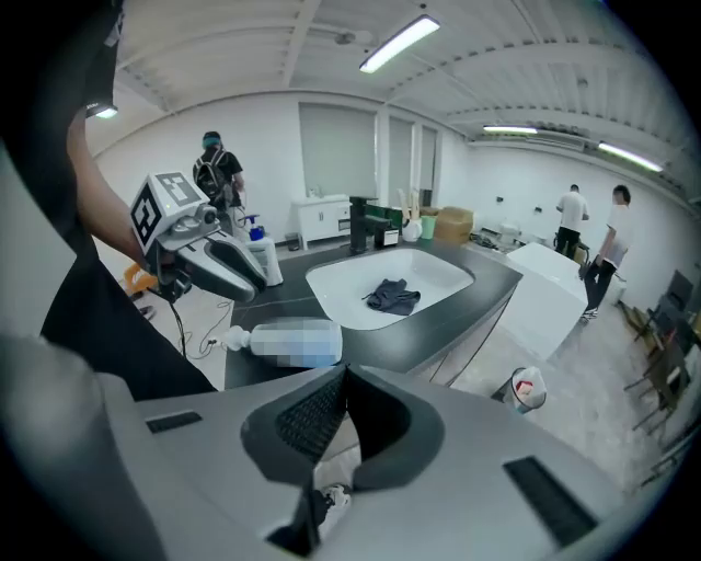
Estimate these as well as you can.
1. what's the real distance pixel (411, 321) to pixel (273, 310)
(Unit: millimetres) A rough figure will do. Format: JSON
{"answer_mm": 263}
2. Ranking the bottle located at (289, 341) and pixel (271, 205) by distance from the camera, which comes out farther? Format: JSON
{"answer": "pixel (271, 205)"}
